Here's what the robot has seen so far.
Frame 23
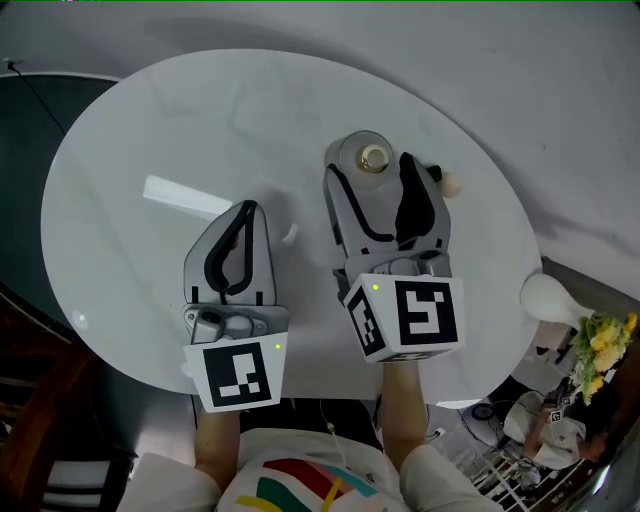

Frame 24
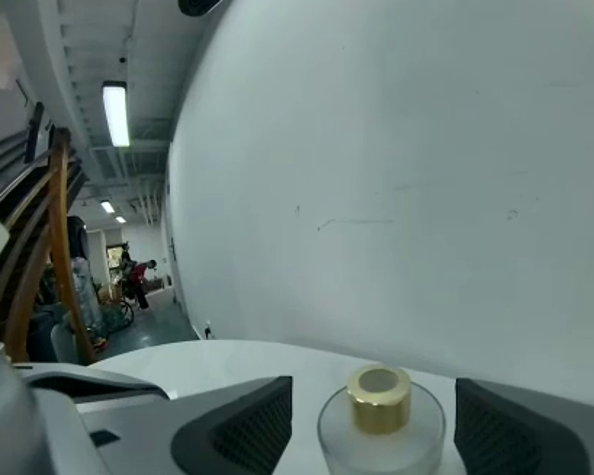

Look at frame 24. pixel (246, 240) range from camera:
629 mm
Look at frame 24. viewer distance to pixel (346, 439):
76 mm
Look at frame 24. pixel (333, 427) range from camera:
84 mm
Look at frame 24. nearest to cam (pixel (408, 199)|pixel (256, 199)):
Pixel (408, 199)
